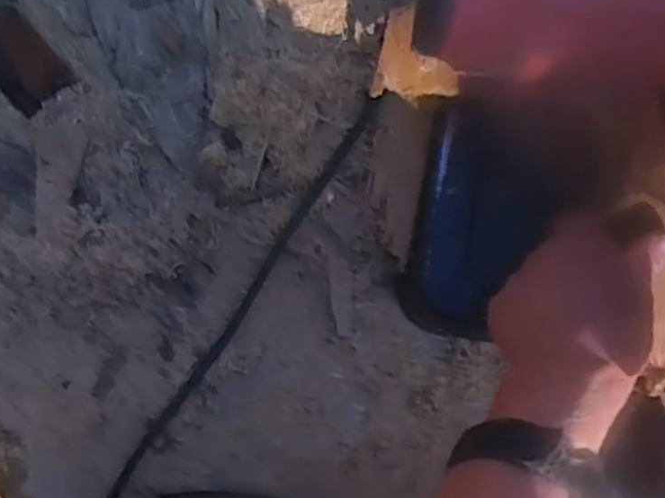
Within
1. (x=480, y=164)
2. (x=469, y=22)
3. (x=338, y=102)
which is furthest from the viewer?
(x=338, y=102)

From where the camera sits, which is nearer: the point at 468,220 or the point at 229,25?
the point at 468,220

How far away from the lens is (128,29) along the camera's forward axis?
50.0 centimetres

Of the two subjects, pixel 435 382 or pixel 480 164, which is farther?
pixel 435 382

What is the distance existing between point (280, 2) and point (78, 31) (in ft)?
0.52

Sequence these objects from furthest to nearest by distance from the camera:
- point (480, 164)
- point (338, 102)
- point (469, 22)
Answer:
point (338, 102) > point (480, 164) > point (469, 22)

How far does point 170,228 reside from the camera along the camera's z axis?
478 mm

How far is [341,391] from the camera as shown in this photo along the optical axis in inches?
19.79

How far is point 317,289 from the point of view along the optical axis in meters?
0.50

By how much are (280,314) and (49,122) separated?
0.761 feet

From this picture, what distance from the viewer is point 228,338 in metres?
0.51

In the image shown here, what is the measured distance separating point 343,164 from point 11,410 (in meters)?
0.32

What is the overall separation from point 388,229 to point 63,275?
0.25m

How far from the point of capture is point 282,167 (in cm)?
49.3

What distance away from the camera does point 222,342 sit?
505 millimetres

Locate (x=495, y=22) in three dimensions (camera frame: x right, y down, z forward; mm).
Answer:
(72, -101, 301)

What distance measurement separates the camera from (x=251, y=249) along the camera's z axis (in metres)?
0.50

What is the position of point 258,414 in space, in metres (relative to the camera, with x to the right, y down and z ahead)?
(-0.058, 0.130, 0.504)

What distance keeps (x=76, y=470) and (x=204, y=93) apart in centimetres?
31.1

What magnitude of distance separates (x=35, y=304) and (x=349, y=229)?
0.25 meters

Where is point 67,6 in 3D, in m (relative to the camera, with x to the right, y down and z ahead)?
(-0.205, -0.189, 0.499)

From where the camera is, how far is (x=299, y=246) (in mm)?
494
